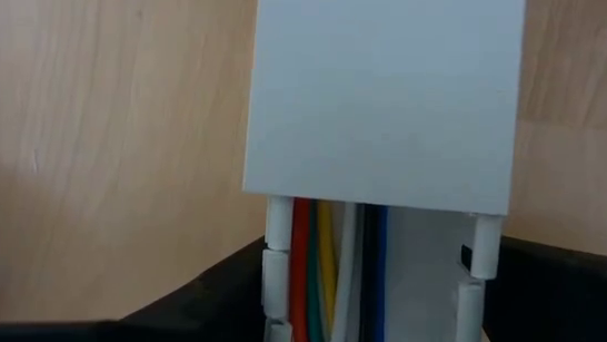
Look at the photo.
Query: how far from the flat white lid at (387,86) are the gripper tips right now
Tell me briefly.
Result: roughly 5.5 centimeters
